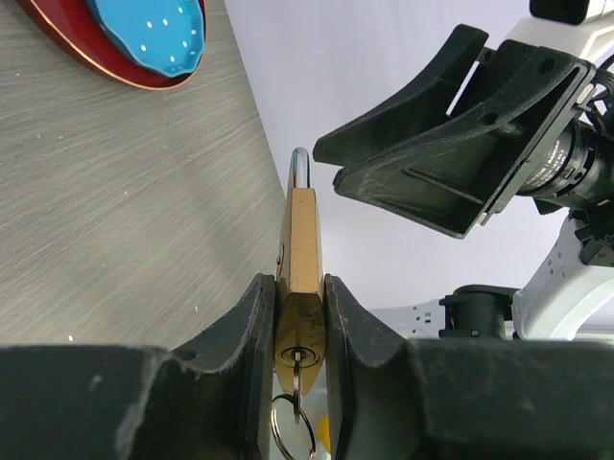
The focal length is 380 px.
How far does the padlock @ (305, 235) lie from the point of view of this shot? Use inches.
4.9 inches.
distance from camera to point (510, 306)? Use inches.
19.4 inches.
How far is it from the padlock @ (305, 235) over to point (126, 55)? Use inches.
17.5 inches.
